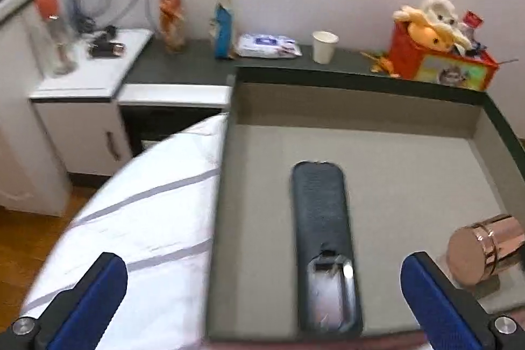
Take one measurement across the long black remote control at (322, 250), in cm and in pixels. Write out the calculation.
Actual span ≈ 4.1 cm
Edges: (295, 252), (353, 248)
Span in pixels = √((353 − 295)² + (252 − 248)²) = 58 px
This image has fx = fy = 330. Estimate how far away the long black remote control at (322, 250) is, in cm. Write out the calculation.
Distance = focal length × actual span ÷ span in pixels = 330 × 4.1 ÷ 58 = 23.3 cm
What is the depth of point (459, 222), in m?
0.256
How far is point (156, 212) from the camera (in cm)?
25.4
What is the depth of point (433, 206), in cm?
26.7
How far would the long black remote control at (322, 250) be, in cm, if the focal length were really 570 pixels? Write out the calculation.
Distance = focal length × actual span ÷ span in pixels = 570 × 4.1 ÷ 58 = 40.3 cm
